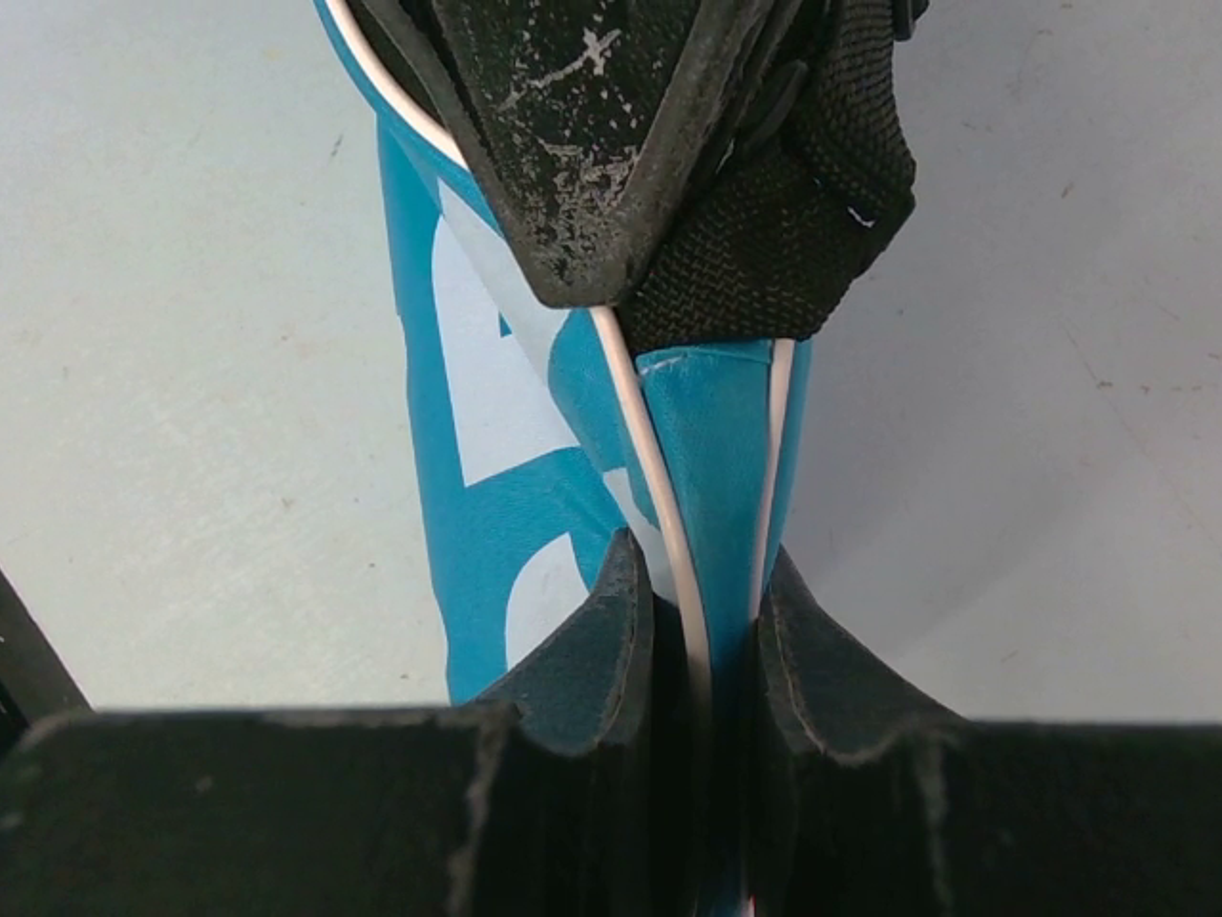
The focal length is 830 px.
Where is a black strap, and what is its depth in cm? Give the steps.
Position in the image: (802, 209)
Edge pixels: (736, 148), (887, 245)
Span in pixels = sqrt((887 - 736)**2 + (245 - 148)**2) = 179 px
Physical span ~ 2.3 cm
Depth = focal length * physical span / span in pixels = 830 * 2.3 / 179 = 10.7 cm
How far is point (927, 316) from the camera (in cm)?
34.6
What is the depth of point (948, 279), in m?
0.350
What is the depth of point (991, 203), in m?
0.357
